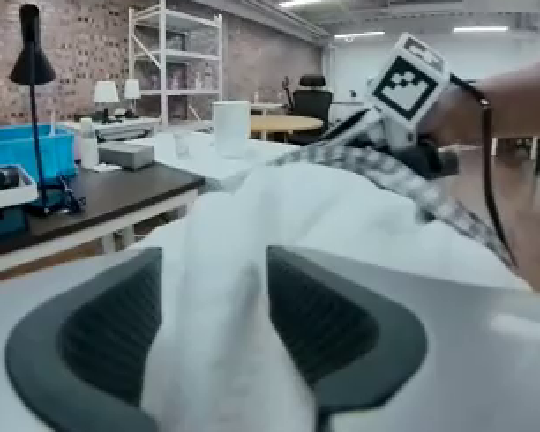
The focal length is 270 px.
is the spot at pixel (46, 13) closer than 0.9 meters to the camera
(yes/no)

No

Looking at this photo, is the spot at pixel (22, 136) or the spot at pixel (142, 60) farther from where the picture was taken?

spot at pixel (142, 60)

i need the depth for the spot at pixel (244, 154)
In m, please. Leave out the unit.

1.09

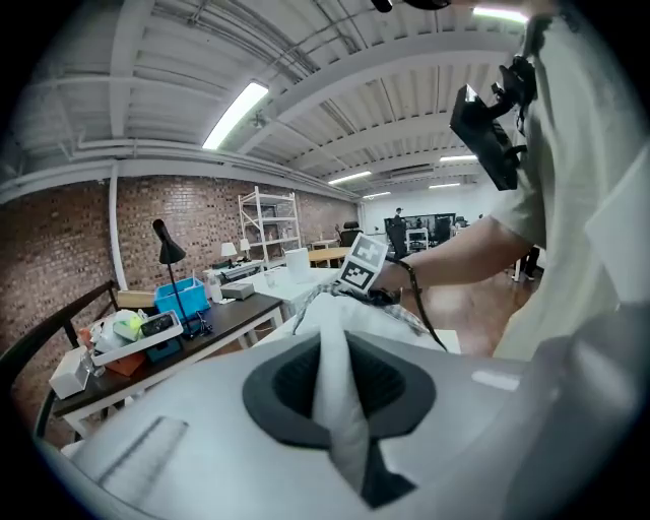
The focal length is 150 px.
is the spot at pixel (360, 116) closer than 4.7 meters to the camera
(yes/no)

Yes

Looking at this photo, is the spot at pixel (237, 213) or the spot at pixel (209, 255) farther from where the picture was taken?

spot at pixel (237, 213)

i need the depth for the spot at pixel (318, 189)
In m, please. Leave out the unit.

4.72

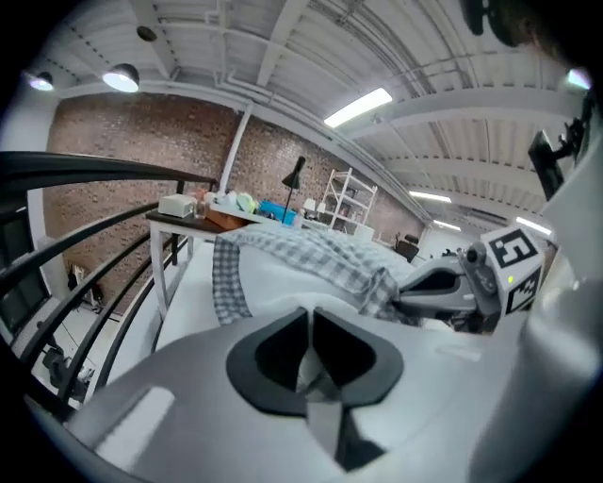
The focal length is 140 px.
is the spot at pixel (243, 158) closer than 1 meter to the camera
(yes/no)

No

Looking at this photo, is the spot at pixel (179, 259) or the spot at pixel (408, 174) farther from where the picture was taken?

spot at pixel (408, 174)

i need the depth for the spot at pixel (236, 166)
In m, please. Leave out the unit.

2.39

